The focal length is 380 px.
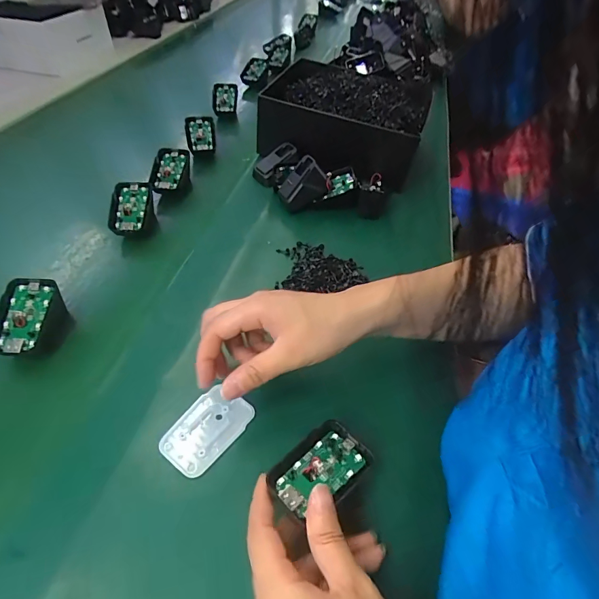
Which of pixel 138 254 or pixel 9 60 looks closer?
pixel 138 254

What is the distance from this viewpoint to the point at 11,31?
0.67m

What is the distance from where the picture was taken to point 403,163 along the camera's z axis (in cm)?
51.3

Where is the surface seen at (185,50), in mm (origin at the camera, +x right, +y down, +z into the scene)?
(-307, -668, 1019)

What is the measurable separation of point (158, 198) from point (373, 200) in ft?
0.92

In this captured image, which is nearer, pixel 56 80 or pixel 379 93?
pixel 379 93

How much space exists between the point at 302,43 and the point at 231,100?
0.43 metres

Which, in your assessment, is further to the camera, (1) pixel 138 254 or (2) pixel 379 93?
(2) pixel 379 93

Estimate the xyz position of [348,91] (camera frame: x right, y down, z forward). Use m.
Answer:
(0.073, -0.315, 0.574)

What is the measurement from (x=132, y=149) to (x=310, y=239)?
2.836 feet

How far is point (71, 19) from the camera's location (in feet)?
2.18

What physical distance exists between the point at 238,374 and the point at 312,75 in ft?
1.71

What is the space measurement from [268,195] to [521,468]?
43.7cm

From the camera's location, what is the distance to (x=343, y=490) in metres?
0.24

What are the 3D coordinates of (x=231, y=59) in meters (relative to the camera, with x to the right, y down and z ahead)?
(-0.247, -0.870, 1.375)

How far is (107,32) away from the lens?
83.4cm

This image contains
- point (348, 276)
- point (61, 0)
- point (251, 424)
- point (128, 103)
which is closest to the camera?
point (251, 424)

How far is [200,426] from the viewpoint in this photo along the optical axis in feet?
0.98

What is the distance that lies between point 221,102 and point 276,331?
563mm

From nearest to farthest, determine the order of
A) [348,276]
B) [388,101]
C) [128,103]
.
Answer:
1. [348,276]
2. [388,101]
3. [128,103]

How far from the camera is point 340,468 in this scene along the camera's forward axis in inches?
10.02

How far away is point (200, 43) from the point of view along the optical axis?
1070mm

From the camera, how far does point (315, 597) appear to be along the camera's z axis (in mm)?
179
